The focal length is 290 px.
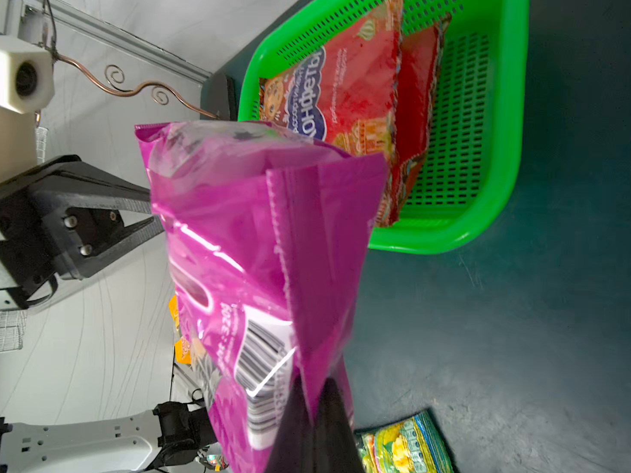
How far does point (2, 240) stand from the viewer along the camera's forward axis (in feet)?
0.517

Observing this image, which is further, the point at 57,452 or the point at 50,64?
the point at 57,452

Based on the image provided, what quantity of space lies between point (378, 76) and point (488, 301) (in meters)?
0.226

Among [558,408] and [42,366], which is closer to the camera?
[558,408]

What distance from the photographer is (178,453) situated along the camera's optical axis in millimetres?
467

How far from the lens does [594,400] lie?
22.5cm

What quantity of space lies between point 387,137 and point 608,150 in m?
0.167

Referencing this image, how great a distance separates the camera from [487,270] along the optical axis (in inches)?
11.12

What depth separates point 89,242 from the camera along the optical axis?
7.33 inches

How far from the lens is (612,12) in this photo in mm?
239

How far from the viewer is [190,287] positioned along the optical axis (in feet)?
0.323

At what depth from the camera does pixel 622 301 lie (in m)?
0.221

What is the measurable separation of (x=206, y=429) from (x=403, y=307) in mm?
432

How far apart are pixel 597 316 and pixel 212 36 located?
812 mm

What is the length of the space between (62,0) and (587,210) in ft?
3.133

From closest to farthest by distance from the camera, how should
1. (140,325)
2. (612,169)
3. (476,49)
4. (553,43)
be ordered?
(612,169), (553,43), (476,49), (140,325)

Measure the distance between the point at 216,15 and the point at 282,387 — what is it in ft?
2.441

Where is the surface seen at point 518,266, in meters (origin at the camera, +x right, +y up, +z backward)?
(0.180, -0.024, -0.266)

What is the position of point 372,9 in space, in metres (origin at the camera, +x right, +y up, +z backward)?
(0.059, 0.221, -0.301)

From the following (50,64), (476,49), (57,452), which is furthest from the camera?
(57,452)

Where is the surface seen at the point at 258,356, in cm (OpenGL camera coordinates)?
(-1.7, -3.3, -8.7)

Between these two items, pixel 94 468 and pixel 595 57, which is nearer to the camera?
pixel 595 57

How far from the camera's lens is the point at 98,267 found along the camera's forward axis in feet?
0.631
